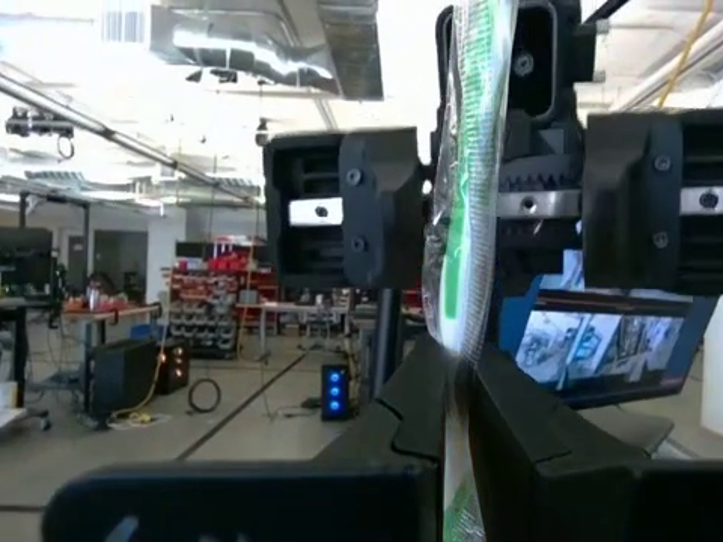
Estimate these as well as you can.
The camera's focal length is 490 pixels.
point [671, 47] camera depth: 125.2 inches
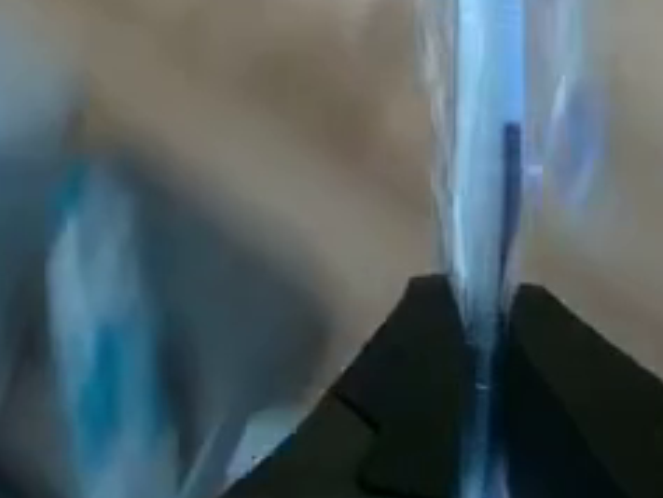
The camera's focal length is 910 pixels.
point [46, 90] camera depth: 13.9 inches
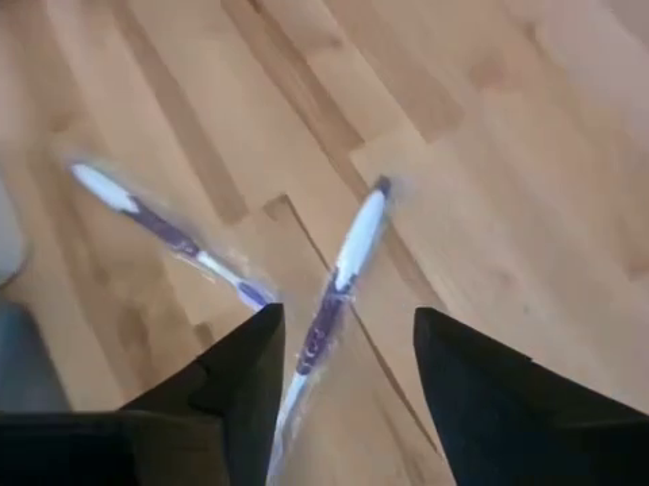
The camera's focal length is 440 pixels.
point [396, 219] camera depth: 10.0 inches
